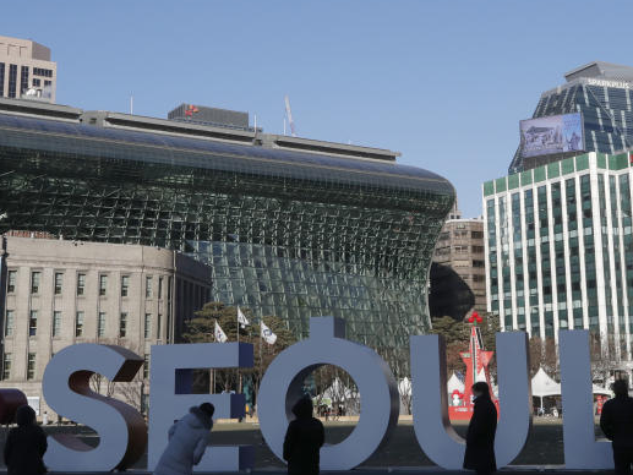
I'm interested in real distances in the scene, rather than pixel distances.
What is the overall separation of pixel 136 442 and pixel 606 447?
24.6 feet

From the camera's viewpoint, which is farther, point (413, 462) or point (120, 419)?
point (413, 462)

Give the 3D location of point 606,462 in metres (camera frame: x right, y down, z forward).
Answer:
(4.06, 3.14, 13.89)

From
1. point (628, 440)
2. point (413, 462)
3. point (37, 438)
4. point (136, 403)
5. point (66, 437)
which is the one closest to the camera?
point (628, 440)

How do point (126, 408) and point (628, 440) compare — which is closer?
point (628, 440)

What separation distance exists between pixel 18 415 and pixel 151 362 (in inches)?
85.4

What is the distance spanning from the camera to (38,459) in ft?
50.5

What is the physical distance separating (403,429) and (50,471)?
4111 cm

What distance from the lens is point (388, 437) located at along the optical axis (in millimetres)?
15145

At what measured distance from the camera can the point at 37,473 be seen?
15360 millimetres

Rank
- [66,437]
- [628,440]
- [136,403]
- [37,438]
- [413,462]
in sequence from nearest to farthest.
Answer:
[628,440]
[37,438]
[66,437]
[413,462]
[136,403]

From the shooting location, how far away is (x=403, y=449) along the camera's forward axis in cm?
3413

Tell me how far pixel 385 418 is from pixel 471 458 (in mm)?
1713

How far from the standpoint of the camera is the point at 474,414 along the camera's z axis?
541 inches

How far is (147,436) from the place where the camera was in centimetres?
1684

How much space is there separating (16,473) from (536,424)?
53821mm

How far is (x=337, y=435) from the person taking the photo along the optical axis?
1882 inches

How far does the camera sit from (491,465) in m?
13.5

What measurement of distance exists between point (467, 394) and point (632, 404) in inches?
1744

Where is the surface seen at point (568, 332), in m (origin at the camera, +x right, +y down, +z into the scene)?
(3.68, 1.38, 14.40)

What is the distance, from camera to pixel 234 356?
1595 centimetres

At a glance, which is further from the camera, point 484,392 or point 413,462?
point 413,462

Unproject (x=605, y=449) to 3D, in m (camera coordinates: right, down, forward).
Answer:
(4.05, 2.97, 13.89)
